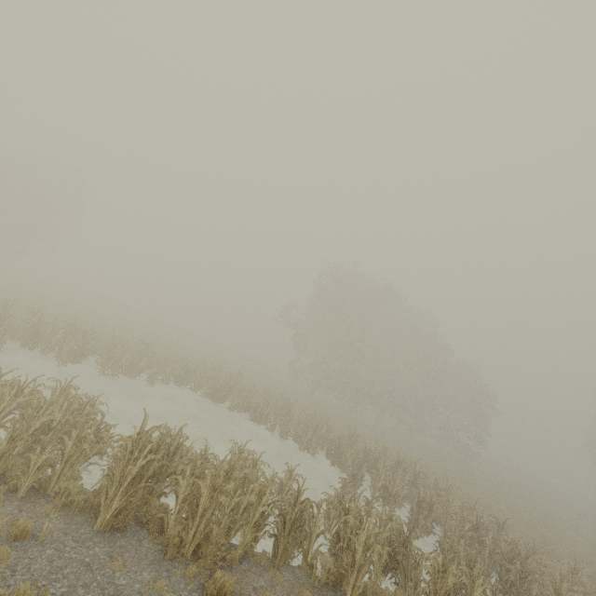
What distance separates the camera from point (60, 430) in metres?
8.24

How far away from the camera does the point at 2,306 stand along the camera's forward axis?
620 inches

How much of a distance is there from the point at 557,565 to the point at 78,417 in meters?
21.3

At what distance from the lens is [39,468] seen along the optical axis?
6113mm

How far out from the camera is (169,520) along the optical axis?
6375mm

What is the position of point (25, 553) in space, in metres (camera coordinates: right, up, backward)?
(-4.48, -4.21, -4.91)

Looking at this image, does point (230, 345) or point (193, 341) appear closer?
point (193, 341)

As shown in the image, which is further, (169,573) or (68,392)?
(68,392)

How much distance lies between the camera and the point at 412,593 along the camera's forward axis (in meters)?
7.90

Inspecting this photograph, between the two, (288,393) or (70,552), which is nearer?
(70,552)

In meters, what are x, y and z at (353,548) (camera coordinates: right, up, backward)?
(1.37, -6.21, -7.37)

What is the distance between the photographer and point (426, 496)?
14039 millimetres

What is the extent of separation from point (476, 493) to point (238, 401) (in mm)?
20085

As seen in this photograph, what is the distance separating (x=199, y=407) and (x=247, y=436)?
384 cm

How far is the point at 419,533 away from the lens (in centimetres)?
1230

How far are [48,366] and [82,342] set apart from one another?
185 cm

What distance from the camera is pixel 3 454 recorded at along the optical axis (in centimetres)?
601

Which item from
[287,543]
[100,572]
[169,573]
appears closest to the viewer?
[100,572]

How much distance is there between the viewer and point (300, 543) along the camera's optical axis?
7.78m

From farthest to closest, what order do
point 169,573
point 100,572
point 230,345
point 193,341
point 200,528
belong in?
1. point 230,345
2. point 193,341
3. point 200,528
4. point 169,573
5. point 100,572
